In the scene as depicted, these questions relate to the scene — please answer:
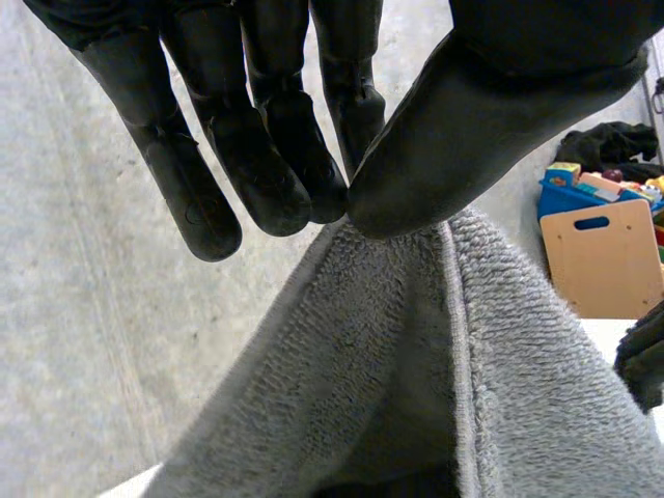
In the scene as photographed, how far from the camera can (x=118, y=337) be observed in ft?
1.816

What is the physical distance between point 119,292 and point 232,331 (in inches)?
7.01

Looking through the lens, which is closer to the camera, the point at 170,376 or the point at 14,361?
the point at 14,361

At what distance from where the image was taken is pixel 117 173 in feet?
1.888

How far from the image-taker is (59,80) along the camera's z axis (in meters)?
0.544

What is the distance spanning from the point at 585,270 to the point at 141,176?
1.185 meters

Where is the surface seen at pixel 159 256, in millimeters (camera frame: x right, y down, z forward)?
(-255, 6, 597)

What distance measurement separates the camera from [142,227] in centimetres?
58.7

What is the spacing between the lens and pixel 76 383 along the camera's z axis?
1.698 feet

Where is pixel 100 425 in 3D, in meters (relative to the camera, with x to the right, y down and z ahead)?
(-0.305, 0.227, 0.528)

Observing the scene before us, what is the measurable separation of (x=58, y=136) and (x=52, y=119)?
23mm

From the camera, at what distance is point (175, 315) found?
602 millimetres

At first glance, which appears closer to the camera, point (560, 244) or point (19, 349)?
point (19, 349)

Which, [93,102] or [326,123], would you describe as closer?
[93,102]

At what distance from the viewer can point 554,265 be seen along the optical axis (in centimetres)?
123.8

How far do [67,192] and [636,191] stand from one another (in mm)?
1321

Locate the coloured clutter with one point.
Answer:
[581, 191]

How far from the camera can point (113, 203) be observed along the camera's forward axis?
0.567 meters
